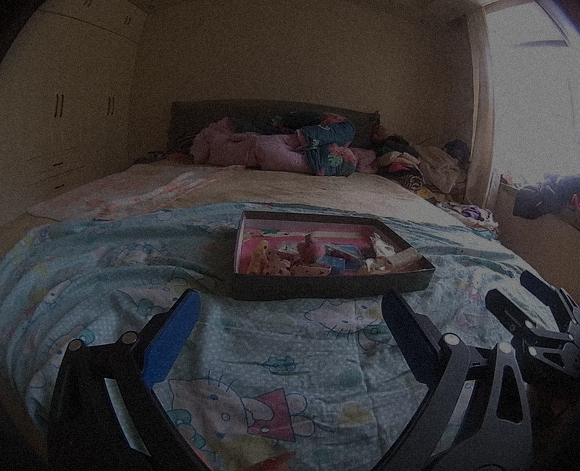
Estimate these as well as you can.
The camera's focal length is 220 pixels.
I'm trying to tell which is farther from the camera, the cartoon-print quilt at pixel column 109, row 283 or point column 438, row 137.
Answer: Point column 438, row 137
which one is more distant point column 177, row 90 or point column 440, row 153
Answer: Point column 177, row 90
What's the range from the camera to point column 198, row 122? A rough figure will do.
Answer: 1.9 m
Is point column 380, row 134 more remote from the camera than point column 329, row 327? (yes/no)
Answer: Yes
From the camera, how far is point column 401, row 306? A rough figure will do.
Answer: 0.1 m
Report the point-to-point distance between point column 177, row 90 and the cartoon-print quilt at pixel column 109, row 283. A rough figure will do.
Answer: 2.6 m
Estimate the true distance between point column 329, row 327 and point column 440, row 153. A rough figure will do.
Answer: 2.2 m
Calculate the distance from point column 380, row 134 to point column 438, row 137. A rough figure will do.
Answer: 1.0 m
